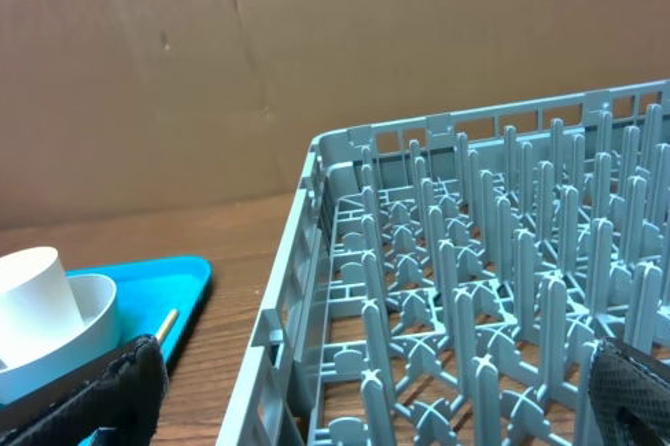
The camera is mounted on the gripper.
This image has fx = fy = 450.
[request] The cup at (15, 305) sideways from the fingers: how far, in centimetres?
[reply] left by 27.1 cm
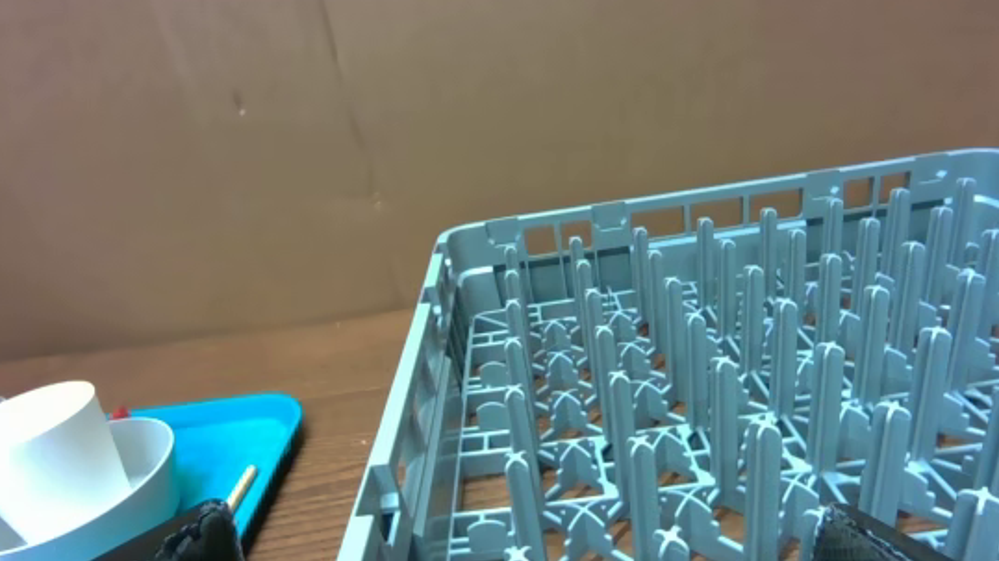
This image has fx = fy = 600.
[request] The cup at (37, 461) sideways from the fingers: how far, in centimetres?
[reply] left by 27.1 cm
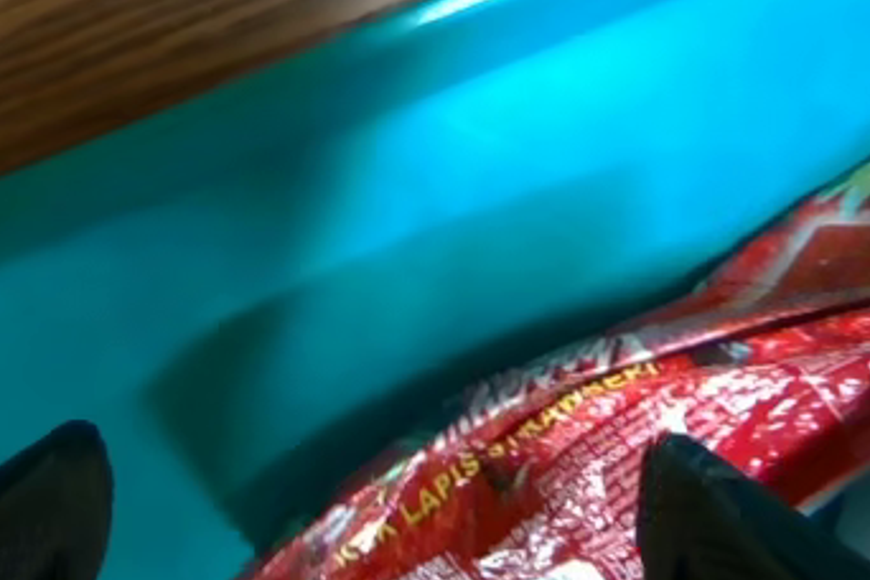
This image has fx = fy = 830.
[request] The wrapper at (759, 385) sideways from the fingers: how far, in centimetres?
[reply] right by 5.8 cm
